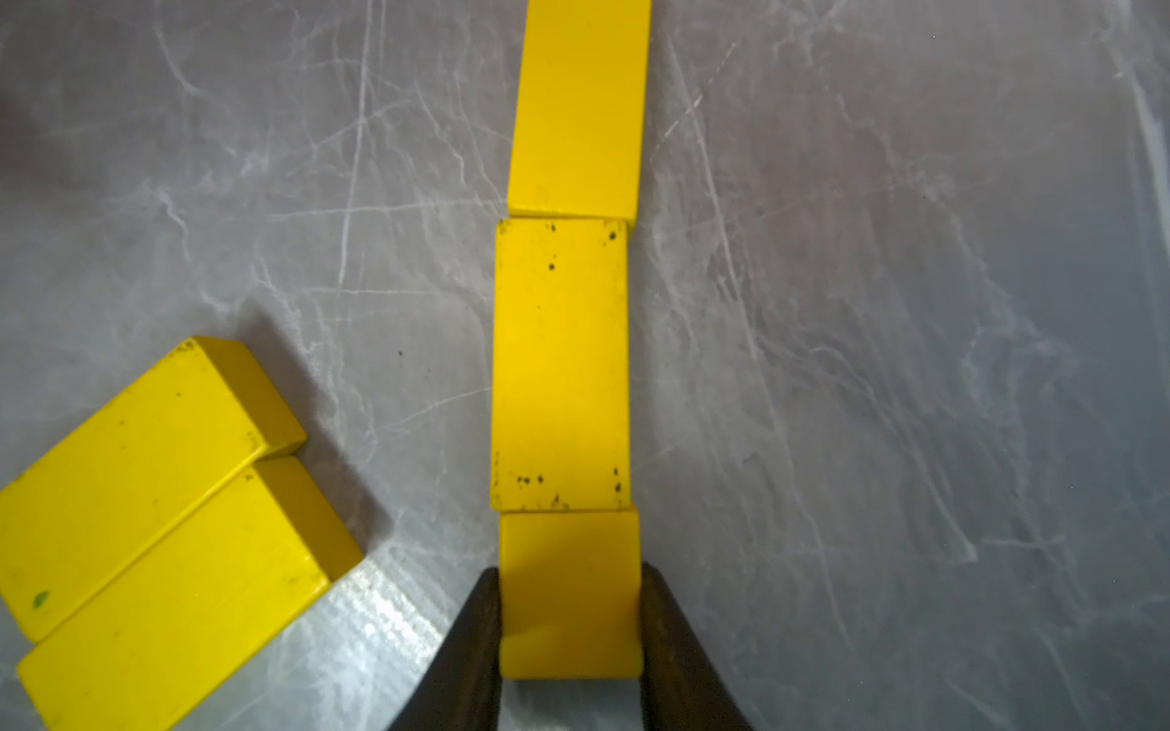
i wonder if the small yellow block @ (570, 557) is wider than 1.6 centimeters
yep

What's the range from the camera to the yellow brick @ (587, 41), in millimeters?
104 millimeters

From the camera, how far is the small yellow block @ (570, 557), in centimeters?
8.7 centimeters

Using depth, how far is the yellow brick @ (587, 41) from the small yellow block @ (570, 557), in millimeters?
116 millimeters

